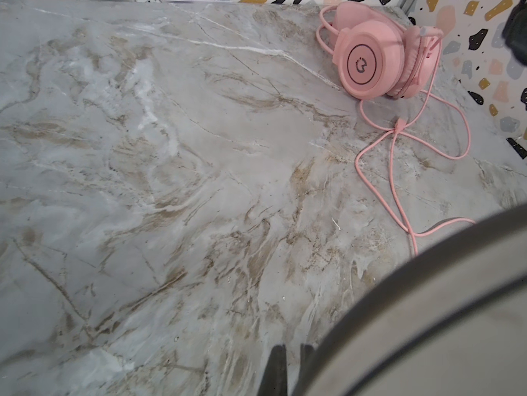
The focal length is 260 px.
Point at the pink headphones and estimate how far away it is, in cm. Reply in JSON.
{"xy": [384, 55], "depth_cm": 36.4}
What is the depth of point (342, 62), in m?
0.414
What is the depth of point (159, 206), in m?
0.266
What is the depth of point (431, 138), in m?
0.469
